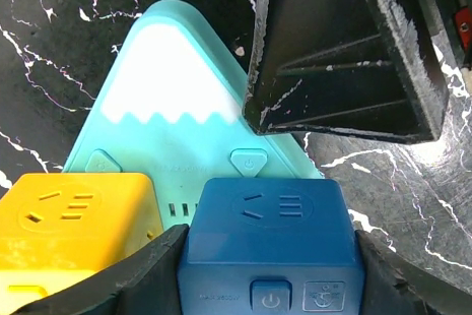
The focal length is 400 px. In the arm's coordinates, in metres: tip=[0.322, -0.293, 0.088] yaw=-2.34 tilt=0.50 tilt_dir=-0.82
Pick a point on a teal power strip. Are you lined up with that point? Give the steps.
Teal power strip: at (165, 121)
Spot straight below the gripper: (273, 240)
Offset right in the picture: about -0.045 m
Offset up in the picture: about 0.037 m
Picture right, in the arm's axes = (cos(yaw), sin(yaw)) = (cos(-2.34), sin(-2.34)) = (-0.696, -0.718)
Picture up, in the arm's axes = (-sin(yaw), cos(yaw)) = (0.718, -0.696)
Move = offset right * picture right + offset up * picture up = -0.045 * (-0.696, -0.718) + 0.037 * (0.718, -0.696) = (0.058, 0.007) m
Goal = tip + move = (0.322, -0.293) + (0.058, 0.007) = (0.380, -0.286) m
Distance to move = sqrt(0.058^2 + 0.007^2) = 0.058 m
Lined up (within 0.02 m)? 0.058 >= 0.02, so no
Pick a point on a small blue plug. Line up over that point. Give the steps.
Small blue plug: at (271, 276)
Spot straight below the gripper: (273, 240)
Offset right in the picture: about -0.001 m
Offset up in the picture: about 0.003 m
Picture right, in the arm's axes = (cos(yaw), sin(yaw)) = (cos(-2.34), sin(-2.34)) = (-0.696, -0.718)
Picture up, in the arm's axes = (-sin(yaw), cos(yaw)) = (0.718, -0.696)
Move = offset right * picture right + offset up * picture up = -0.001 * (-0.696, -0.718) + 0.003 * (0.718, -0.696) = (0.003, -0.001) m
Goal = tip + move = (0.322, -0.293) + (0.003, -0.001) = (0.325, -0.294) m
Distance to move = sqrt(0.003^2 + (-0.001)^2) = 0.003 m
Lined up already (within 0.02 m)? 0.003 < 0.02, so yes
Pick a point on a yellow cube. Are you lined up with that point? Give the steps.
Yellow cube: at (59, 228)
Spot straight below the gripper: (273, 240)
Offset right in the picture: about -0.079 m
Offset up in the picture: about 0.004 m
Picture right, in the arm's axes = (cos(yaw), sin(yaw)) = (cos(-2.34), sin(-2.34)) = (-0.696, -0.718)
Picture up, in the arm's axes = (-sin(yaw), cos(yaw)) = (0.718, -0.696)
Move = offset right * picture right + offset up * picture up = -0.079 * (-0.696, -0.718) + 0.004 * (0.718, -0.696) = (0.058, 0.054) m
Goal = tip + move = (0.322, -0.293) + (0.058, 0.054) = (0.380, -0.239) m
Distance to move = sqrt(0.058^2 + 0.054^2) = 0.079 m
Lined up (within 0.02 m)? 0.079 >= 0.02, so no
